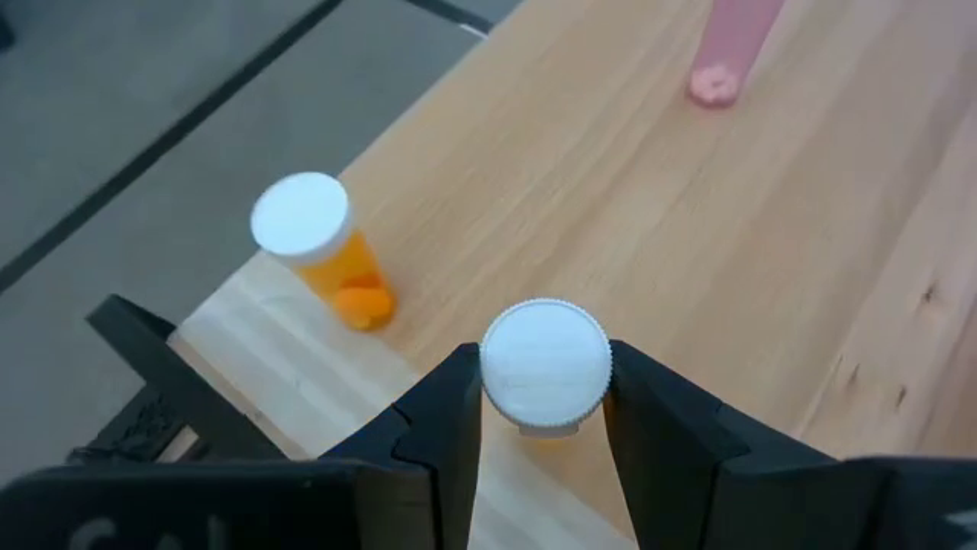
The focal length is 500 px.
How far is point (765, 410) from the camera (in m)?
0.161
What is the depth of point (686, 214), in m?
0.194
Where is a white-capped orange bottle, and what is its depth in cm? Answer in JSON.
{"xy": [303, 228], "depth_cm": 13.1}
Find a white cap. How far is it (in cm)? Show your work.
Pixel: (544, 352)
Edges: (496, 318), (593, 408)
Apparent size = sqrt((593 - 496)**2 + (408 - 318)**2) = 132 px
Actual size ~ 2.6 cm
Depth = focal length * actual size / apparent size = 500 * 2.6 / 132 = 9.8 cm
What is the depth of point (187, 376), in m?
0.148
